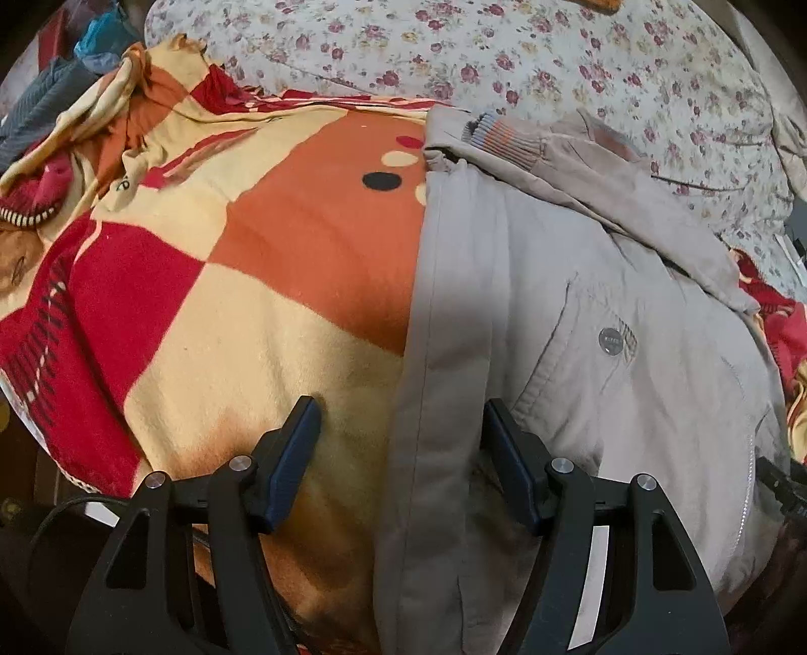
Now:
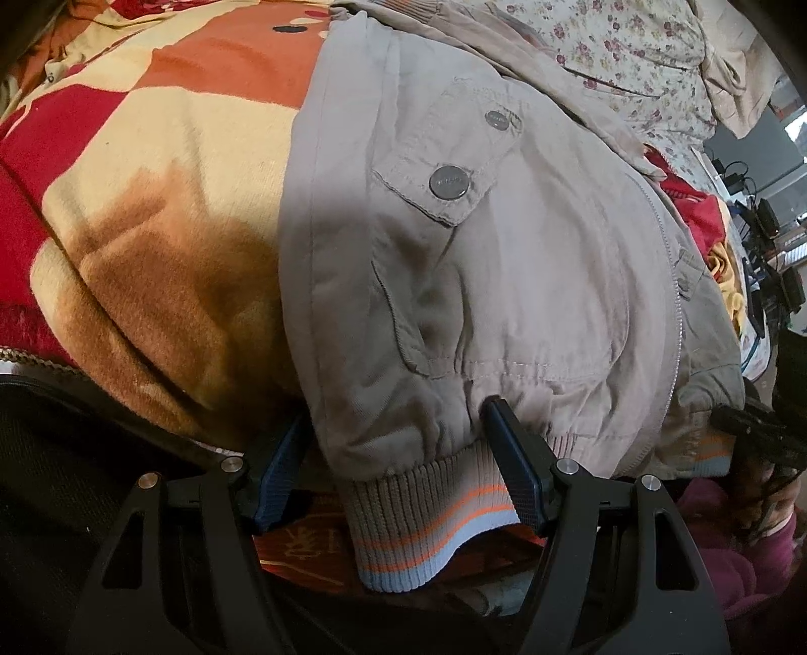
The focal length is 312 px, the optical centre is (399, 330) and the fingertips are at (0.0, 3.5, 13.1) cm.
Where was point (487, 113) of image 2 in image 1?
[601, 332]
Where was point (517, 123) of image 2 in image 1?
[632, 342]
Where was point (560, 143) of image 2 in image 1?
[671, 354]
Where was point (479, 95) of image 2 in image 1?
[595, 302]
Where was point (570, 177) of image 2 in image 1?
[674, 407]
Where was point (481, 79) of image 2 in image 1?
[595, 262]
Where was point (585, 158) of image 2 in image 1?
[692, 369]
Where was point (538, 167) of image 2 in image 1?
[645, 396]
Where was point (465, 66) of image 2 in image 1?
[576, 242]
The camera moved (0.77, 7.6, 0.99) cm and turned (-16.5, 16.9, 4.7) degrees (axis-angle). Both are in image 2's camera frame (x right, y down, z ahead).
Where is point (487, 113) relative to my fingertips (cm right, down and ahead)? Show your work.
Match in image 1: (601, 332)
Lens distortion: too large to triangulate
Estimated depth ≈ 13.6 cm
Right of the camera ≈ 4.8 cm
Down from the camera ≈ -12.0 cm
Offset = (right, down, depth) − fingertips = (4.8, -12.0, 13.6) − (0.0, 3.5, 13.1) = (4.8, -15.5, 0.5) cm
Between the fingers? no
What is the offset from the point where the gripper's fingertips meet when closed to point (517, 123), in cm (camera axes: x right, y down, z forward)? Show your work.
Match in image 1: (632, 342)
Lens distortion: too large to triangulate
Estimated depth ≈ 14.1 cm
Right of the camera ≈ 6.8 cm
Down from the camera ≈ -11.9 cm
Offset = (right, down, depth) − fingertips = (6.8, -11.9, 14.1) − (0.0, 3.5, 13.1) = (6.8, -15.4, 1.0) cm
Between the fingers? no
